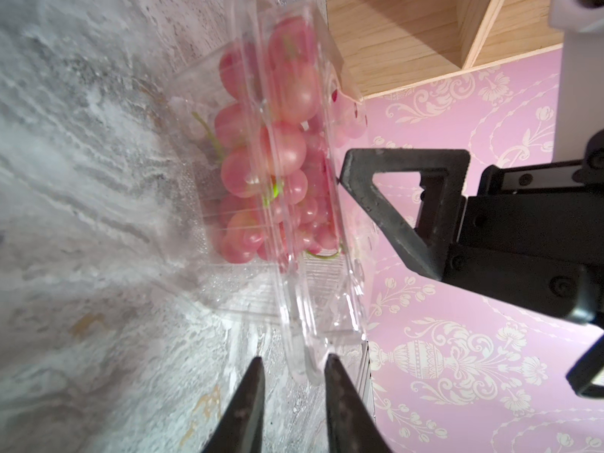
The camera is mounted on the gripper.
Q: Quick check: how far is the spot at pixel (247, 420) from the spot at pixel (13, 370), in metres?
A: about 0.060 metres
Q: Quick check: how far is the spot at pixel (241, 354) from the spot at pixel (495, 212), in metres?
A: about 0.156 metres
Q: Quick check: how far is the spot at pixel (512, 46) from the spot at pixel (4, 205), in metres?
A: about 0.548 metres
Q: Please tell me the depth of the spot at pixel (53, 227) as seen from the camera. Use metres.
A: about 0.071 metres
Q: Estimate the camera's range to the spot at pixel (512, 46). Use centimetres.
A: about 37.3 centimetres
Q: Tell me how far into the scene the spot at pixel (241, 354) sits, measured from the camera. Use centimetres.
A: about 15.0 centimetres
